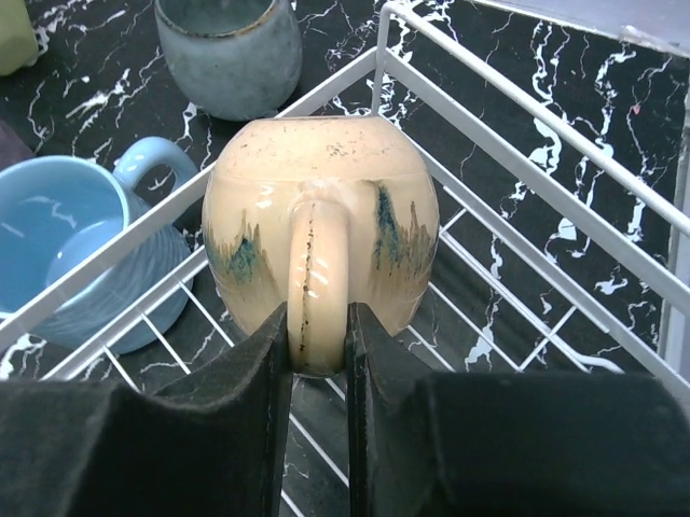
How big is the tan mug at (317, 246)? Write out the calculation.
True size ≈ 8.8 cm
Endpoints: (206, 246), (436, 246)
Size in the image = 436 - 206 = 230 px
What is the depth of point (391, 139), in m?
0.157
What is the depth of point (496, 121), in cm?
33.7
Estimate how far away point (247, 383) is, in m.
0.077
